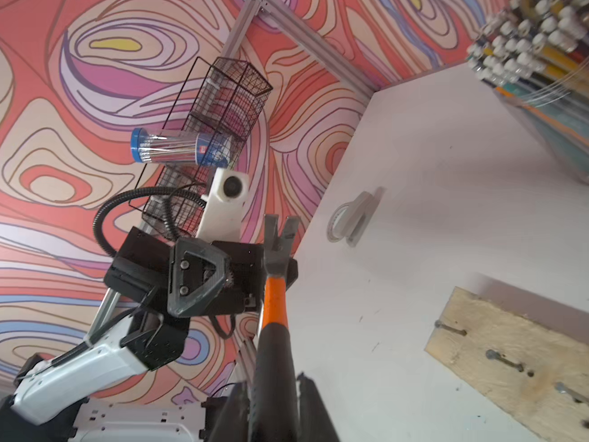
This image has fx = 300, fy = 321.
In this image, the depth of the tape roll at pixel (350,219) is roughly 61.1 centimetres.
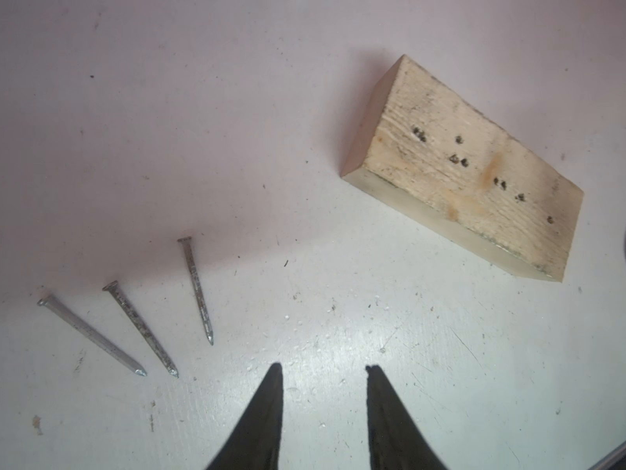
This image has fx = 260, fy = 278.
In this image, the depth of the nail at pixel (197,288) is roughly 17.1 centimetres.
